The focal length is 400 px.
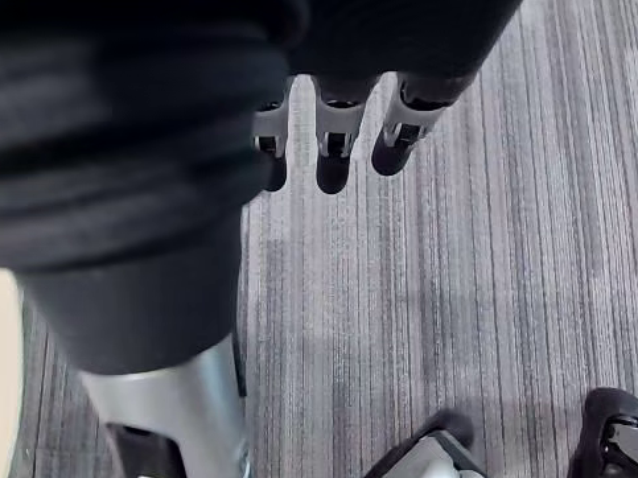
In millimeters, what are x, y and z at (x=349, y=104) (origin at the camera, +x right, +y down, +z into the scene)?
(10, -45, 146)

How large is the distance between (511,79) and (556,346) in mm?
400

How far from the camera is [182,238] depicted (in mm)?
50

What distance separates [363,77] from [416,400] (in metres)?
0.553

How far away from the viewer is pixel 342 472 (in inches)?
21.28

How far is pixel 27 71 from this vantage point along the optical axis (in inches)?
1.60

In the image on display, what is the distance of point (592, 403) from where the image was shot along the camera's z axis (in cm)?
54.6

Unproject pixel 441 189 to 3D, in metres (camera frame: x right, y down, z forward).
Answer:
(0.180, -0.071, 0.636)

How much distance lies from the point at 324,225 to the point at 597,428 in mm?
437

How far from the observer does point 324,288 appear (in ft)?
1.989

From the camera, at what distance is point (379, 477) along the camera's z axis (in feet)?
1.762

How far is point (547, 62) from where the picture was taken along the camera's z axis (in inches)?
26.76

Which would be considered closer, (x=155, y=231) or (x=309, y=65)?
(x=155, y=231)

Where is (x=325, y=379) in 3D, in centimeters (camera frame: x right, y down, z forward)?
(1.0, 20.7, 57.3)

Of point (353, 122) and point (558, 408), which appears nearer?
point (353, 122)

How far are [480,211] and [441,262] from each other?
9.2 centimetres

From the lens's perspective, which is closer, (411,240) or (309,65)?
(309,65)

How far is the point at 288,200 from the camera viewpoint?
644 mm

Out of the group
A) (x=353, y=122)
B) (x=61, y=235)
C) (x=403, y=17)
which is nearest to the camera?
(x=61, y=235)

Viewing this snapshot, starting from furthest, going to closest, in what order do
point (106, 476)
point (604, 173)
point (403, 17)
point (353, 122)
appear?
point (604, 173) → point (106, 476) → point (353, 122) → point (403, 17)

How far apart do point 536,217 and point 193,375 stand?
65.3cm

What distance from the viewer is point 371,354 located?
22.81 inches

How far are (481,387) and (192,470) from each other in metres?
0.584
